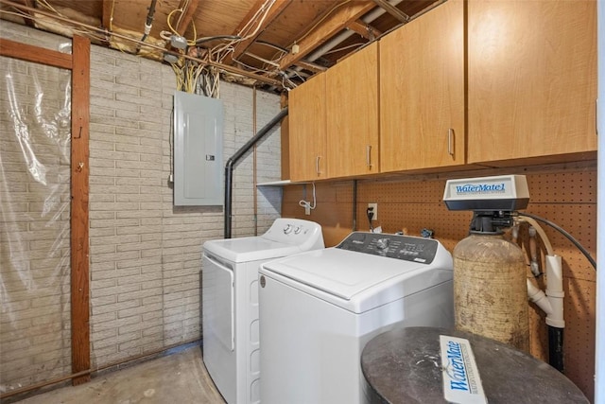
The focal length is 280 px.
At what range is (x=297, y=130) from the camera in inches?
88.4

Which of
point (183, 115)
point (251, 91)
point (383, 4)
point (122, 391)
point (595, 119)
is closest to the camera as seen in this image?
point (595, 119)

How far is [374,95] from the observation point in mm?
1598

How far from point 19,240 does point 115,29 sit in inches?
66.3

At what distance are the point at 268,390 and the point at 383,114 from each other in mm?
1602

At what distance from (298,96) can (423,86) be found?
110 centimetres

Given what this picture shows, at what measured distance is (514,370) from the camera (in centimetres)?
80

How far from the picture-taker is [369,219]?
213 centimetres

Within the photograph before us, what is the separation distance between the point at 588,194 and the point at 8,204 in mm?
3262

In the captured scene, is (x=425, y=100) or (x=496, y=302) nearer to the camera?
(x=496, y=302)

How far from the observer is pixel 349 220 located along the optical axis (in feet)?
7.70

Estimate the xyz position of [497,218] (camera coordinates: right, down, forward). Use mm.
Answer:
(756, 62, 1081)

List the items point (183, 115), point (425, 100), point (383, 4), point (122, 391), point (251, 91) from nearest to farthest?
point (425, 100)
point (383, 4)
point (122, 391)
point (183, 115)
point (251, 91)

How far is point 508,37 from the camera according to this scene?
3.54 feet

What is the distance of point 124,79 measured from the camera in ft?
7.39

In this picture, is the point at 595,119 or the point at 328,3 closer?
the point at 595,119

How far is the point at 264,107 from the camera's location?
3.02 meters

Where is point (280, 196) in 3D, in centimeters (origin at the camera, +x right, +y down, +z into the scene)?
(-25, -6, 318)

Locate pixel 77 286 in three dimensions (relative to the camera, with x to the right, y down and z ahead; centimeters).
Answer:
(-167, 63, 208)

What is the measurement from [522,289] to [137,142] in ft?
8.77

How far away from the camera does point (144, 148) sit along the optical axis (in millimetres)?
2348

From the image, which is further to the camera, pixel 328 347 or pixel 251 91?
pixel 251 91

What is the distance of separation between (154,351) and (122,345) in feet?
0.84
